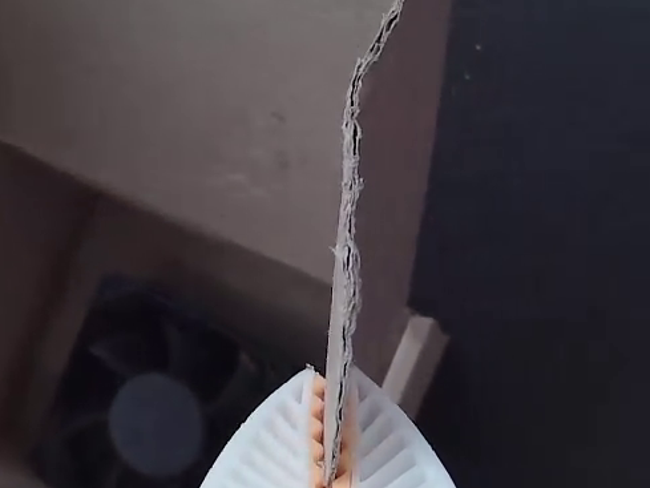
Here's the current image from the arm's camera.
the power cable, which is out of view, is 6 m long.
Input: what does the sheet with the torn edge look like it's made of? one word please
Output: cardboard
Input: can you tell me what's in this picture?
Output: a white ribbed gripper with orange inner pads is holding the rough edge of a piece of cardboard, with a dark fan off to the left and a dark surface on the right.
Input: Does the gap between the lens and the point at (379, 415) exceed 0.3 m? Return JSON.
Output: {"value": false}
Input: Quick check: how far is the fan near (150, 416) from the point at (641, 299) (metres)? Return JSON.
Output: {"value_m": 0.200}
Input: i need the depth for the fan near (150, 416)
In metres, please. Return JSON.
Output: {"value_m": 0.271}
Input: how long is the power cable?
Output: the power cable is 6 m long.
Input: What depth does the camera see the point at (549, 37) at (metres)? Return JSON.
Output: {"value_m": 0.302}
